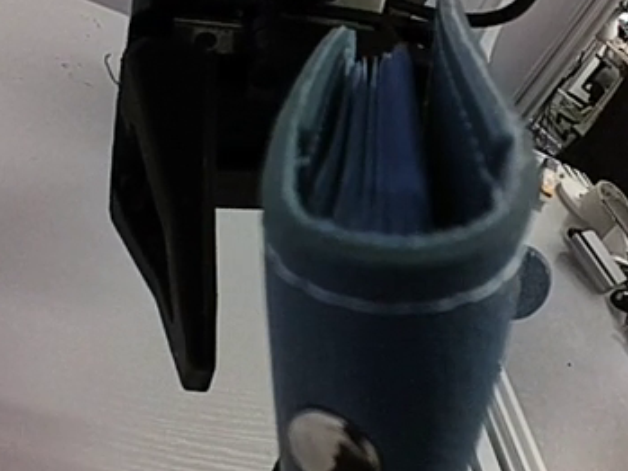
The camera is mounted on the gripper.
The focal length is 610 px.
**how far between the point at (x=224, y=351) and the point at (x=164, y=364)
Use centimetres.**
4.6 centimetres

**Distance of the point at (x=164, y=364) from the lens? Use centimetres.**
37.2 centimetres

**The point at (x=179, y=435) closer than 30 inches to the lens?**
yes

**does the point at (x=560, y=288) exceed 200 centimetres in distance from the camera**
no

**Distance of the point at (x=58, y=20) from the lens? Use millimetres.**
578 millimetres

